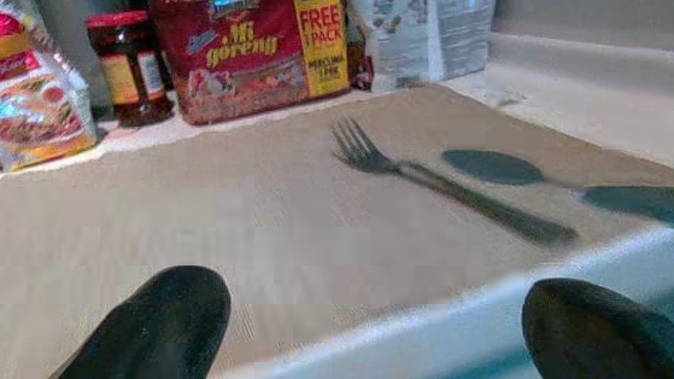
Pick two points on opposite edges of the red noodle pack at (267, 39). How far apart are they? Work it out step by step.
Actual size ~ 17.8 cm
Edges: (166, 61), (345, 23)
Size in the image = sqrt((345 - 166)**2 + (61 - 23)**2) = 183 px
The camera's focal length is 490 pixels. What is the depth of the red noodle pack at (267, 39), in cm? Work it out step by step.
Depth = focal length * actual size / size in the image = 490 * 17.8 / 183 = 47.7 cm
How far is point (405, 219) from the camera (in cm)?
26.4
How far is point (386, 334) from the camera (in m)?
0.19
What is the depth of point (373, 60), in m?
0.51
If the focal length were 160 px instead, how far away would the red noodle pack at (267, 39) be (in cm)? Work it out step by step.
Depth = focal length * actual size / size in the image = 160 * 17.8 / 183 = 15.6 cm
